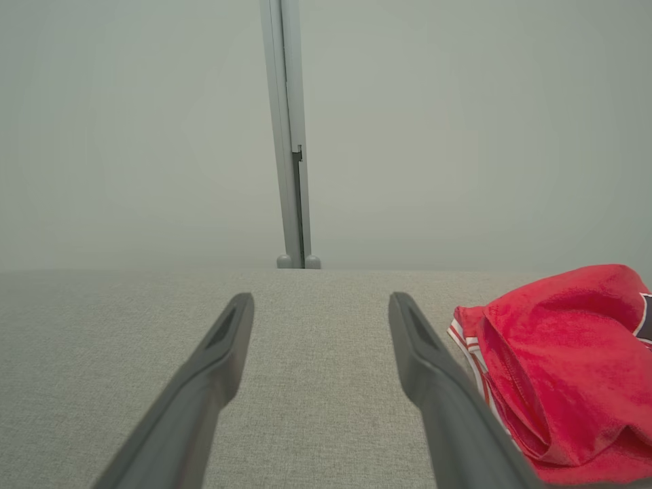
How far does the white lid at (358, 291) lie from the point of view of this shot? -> white lid not found
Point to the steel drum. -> steel drum not found
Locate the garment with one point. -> (580, 366)
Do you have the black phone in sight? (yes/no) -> no
